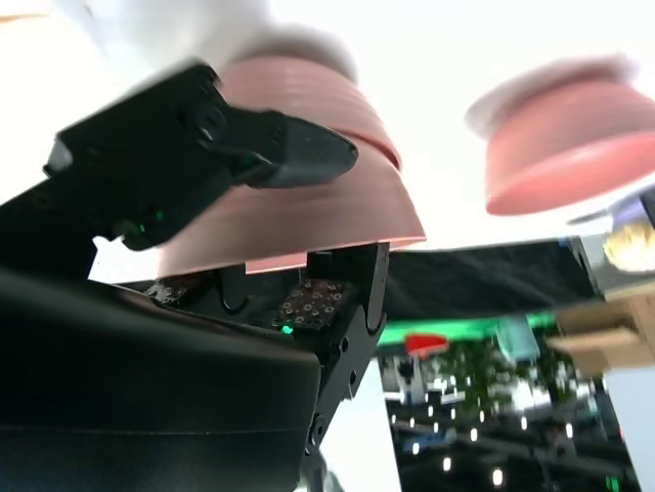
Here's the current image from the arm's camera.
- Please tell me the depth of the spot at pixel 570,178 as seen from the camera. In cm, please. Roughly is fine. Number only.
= 31
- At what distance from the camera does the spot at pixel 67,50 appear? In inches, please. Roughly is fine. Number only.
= 7
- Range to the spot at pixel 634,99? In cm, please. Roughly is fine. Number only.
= 23
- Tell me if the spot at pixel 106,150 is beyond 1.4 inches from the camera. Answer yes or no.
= yes
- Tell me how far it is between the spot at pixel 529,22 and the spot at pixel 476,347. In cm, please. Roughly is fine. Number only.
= 414
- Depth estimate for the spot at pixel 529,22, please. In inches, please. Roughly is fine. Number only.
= 8
